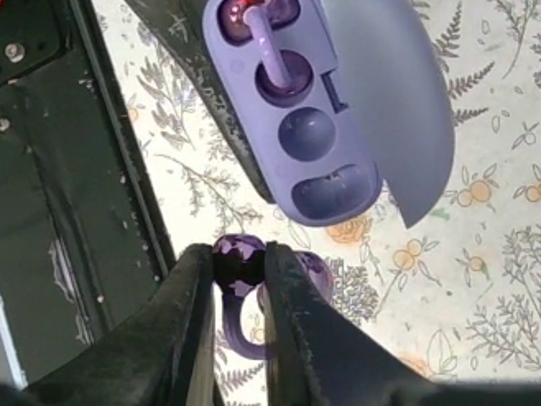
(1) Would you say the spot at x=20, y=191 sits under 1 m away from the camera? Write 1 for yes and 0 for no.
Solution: 1
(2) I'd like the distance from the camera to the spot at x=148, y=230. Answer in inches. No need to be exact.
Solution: about 19 in
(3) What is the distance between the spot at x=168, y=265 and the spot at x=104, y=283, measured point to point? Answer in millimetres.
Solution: about 48 mm
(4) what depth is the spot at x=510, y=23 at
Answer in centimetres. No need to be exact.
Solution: about 43 cm
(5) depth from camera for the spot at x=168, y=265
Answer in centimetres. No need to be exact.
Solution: about 48 cm
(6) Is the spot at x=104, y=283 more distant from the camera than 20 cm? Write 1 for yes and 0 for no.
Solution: 1
